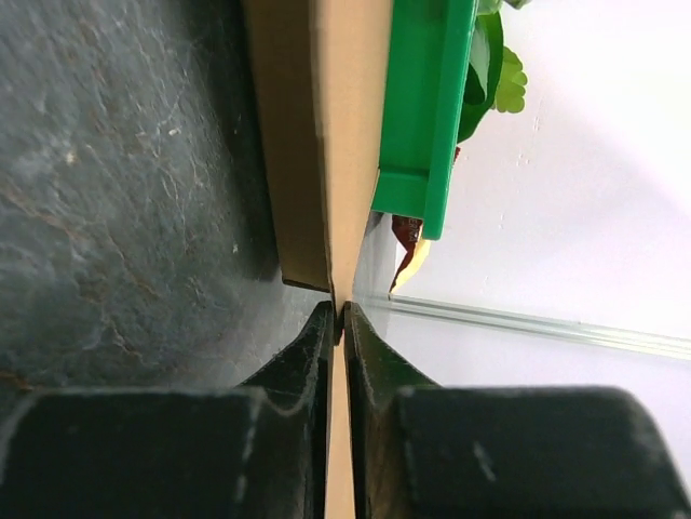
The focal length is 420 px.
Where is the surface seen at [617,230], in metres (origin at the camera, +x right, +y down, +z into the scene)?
(0.433, -0.046, 0.663)

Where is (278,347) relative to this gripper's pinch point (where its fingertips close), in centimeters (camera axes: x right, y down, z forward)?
(-2.6, 1.9, 3.0)

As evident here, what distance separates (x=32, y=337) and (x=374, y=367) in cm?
6.1

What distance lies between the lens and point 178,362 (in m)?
0.105

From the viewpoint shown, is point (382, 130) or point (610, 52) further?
point (610, 52)

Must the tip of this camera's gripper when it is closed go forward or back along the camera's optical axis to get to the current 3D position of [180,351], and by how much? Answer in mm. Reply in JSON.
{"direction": "back", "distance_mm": 44}

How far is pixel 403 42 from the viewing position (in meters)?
0.184

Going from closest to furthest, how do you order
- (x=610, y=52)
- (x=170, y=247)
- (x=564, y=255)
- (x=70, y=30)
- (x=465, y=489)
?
(x=465, y=489) → (x=70, y=30) → (x=170, y=247) → (x=610, y=52) → (x=564, y=255)

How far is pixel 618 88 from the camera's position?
20.56 inches

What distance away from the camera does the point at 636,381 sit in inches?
29.97

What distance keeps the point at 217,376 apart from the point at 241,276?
31 millimetres

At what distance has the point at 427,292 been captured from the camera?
0.867m

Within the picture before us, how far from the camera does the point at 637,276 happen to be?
713 mm

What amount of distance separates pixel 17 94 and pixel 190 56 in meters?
0.043

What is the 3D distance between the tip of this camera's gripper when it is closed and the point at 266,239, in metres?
0.036

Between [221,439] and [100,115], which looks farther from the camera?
[100,115]

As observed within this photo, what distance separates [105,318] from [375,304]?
0.495m

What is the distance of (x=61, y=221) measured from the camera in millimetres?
66

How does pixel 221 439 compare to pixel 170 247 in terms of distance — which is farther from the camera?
pixel 170 247

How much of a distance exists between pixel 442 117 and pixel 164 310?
0.152 m

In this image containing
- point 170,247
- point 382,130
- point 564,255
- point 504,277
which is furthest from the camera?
point 504,277

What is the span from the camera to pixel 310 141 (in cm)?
11.8

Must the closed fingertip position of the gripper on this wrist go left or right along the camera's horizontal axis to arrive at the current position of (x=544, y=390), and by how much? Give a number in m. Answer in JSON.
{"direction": "right", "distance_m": 0.019}

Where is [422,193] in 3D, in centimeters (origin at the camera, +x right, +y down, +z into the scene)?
(4.3, -3.6, 23.0)

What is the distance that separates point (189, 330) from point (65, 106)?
60 millimetres

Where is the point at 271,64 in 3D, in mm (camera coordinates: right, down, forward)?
(-18, -50, 107)

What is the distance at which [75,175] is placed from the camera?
0.067 meters
